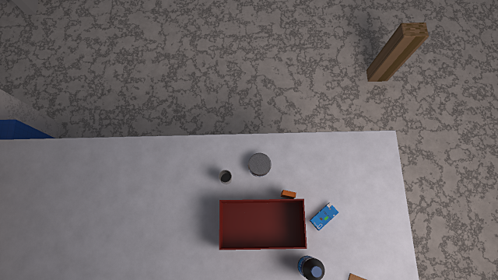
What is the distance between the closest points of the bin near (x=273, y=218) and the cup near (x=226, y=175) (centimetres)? 6.2 centimeters
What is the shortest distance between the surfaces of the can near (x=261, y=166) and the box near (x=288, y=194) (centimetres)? 8.1 centimeters
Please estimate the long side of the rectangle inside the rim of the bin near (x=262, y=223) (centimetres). 27.2 centimeters
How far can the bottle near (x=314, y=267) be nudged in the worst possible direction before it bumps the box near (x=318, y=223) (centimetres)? 9.0 centimeters
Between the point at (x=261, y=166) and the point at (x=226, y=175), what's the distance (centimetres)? 13.4 centimeters
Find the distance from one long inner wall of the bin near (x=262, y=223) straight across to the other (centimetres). 14.9 centimeters
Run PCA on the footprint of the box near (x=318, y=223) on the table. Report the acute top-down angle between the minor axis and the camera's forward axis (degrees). 40 deg
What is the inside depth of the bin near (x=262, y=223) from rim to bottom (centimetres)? 8.9 centimeters
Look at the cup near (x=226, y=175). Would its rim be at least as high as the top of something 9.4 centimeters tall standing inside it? no
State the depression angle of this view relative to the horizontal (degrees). 74 deg
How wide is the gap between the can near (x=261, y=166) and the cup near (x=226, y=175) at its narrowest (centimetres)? 6.6 centimeters
